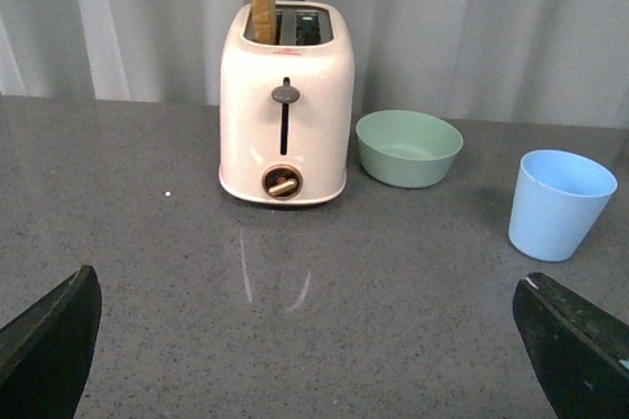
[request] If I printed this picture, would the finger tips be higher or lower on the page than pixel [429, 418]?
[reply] higher
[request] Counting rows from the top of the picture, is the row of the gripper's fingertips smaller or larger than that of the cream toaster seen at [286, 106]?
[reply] larger
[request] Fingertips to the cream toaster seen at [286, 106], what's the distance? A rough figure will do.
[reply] 15 inches
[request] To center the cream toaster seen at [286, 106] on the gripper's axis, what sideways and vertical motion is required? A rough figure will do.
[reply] right: 1 inch; down: 4 inches
